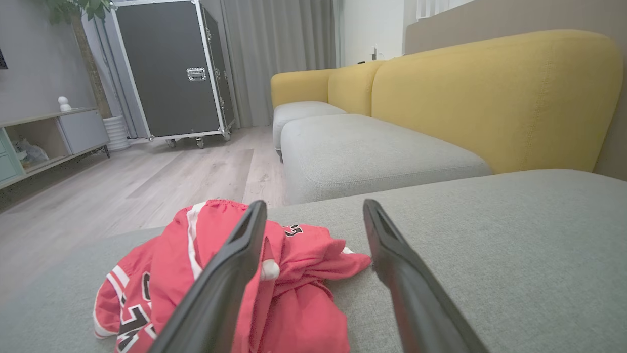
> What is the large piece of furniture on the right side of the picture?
A yellow and grey sofa.
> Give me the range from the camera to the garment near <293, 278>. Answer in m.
0.199 metres
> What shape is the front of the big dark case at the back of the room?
It is an upright rectangle.
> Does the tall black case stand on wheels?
Yes, there are wheels underneath it.
